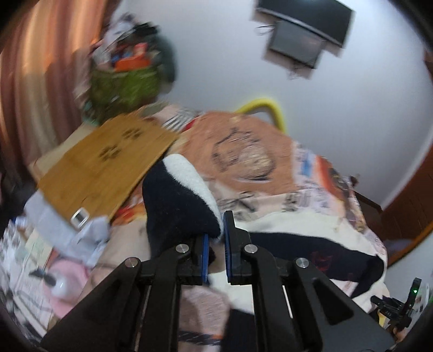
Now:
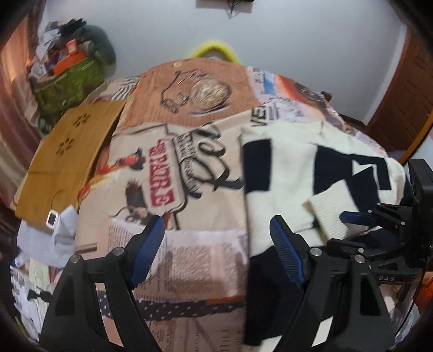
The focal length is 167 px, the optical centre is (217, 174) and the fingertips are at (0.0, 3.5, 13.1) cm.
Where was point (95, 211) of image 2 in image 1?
[137, 240]
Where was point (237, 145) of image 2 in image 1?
[266, 228]
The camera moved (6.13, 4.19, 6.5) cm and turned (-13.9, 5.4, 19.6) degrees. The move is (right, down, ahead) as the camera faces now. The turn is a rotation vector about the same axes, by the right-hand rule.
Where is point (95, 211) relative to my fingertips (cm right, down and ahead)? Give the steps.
Same point in image 1: (137, 240)
Lens distortion: too large to triangulate
Depth by eye ≈ 20.6 cm
Right of the camera ≈ -19.1 cm
Down from the camera ≈ 5.7 cm
From the fingertips = (right, down, depth) − fingertips = (-19.1, 5.7, 20.6) − (0.0, 3.5, 13.1) = (-19.1, 2.2, 7.5) cm
Between the fingers? no
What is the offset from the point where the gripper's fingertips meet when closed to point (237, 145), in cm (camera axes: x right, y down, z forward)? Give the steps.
Same point in image 1: (266, 228)
Lens distortion: too large to triangulate
Depth by eye ≈ 32.3 cm
Right of the camera = (x − centre x) × depth ÷ focal length = (237 − 217) × 32.3 ÷ 167 = 3.9 cm
Down from the camera = (y − centre y) × depth ÷ focal length = (145 − 174) × 32.3 ÷ 167 = -5.6 cm
From the fingertips = (right, down, depth) − fingertips = (3.9, -5.6, 32.3) − (0.0, 3.5, 13.1) = (3.9, -9.1, 19.2) cm
Between the fingers? no
